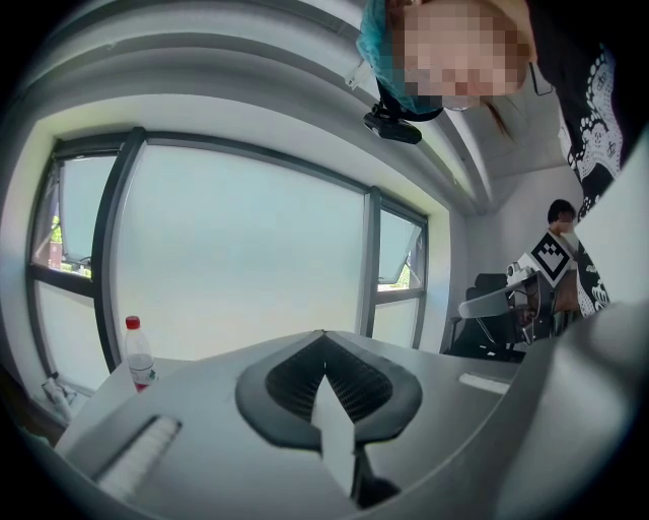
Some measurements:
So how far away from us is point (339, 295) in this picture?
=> Roughly 42 inches.
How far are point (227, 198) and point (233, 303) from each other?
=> It's about 22 inches.
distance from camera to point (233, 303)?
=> It's 29 inches away.
